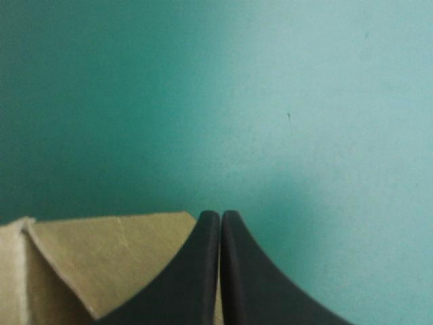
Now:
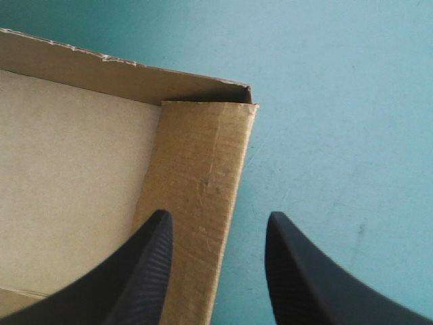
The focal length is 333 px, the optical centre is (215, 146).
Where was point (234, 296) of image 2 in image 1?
out of view
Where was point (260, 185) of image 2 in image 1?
hidden
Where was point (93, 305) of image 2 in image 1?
on the gripper
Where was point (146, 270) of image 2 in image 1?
on the gripper
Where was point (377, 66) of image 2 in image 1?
[315, 116]
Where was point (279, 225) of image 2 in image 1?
on the gripper
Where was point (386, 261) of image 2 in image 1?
out of view
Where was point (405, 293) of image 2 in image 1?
out of view
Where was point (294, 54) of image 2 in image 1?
[222, 110]
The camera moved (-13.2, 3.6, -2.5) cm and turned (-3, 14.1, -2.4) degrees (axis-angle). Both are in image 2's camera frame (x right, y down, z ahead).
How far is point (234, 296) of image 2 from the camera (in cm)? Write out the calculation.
Match in image 1: out of view, so can't triangulate
Estimated depth ~ 28.4 cm
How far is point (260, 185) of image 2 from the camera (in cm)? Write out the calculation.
Match in image 1: hidden, so can't triangulate
Estimated depth ~ 28.9 cm
